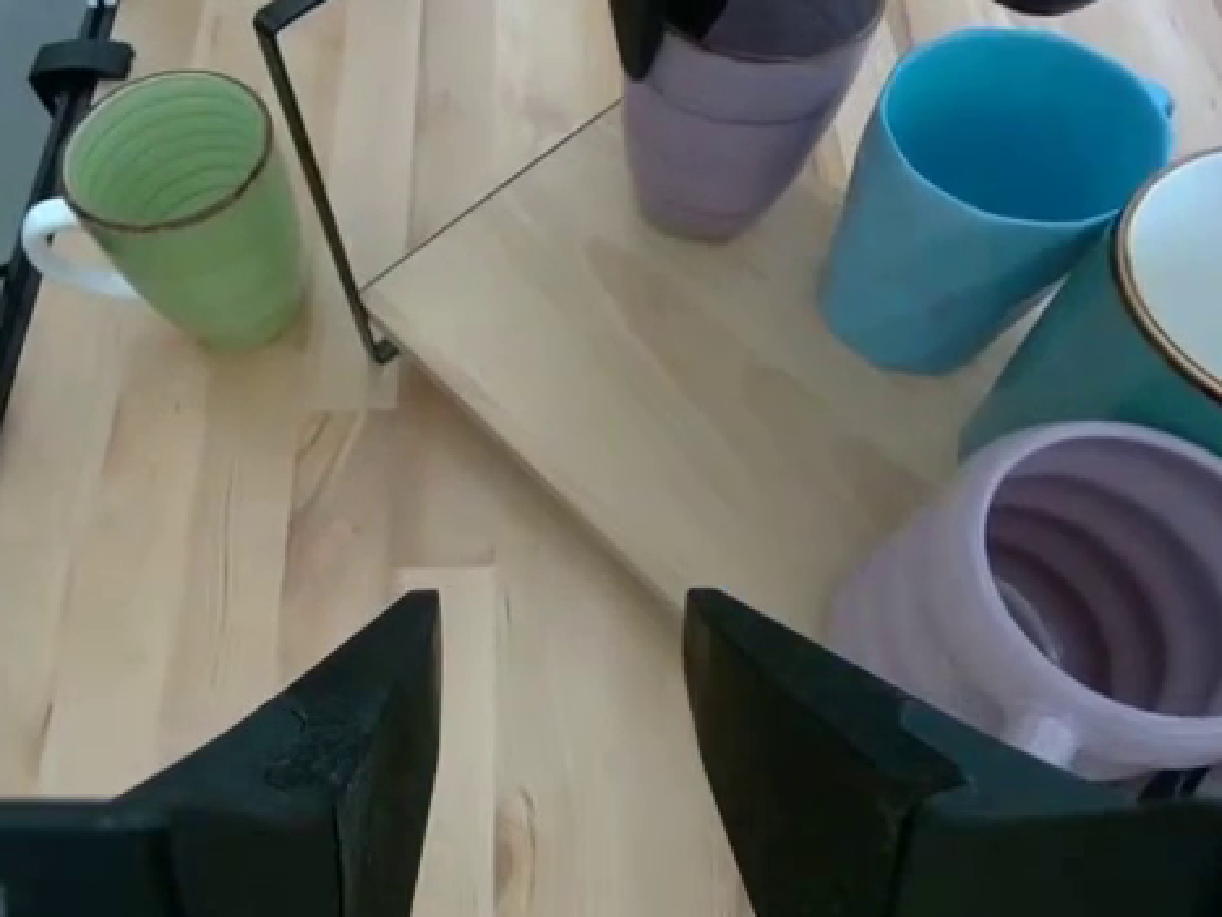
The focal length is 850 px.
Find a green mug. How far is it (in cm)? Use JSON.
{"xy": [218, 212], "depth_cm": 32.7}
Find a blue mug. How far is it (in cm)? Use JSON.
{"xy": [1017, 131], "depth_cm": 31.3}
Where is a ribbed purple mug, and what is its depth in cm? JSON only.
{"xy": [1087, 602], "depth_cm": 26.1}
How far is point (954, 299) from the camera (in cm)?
29.5
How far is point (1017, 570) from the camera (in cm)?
27.6
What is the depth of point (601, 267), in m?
0.374
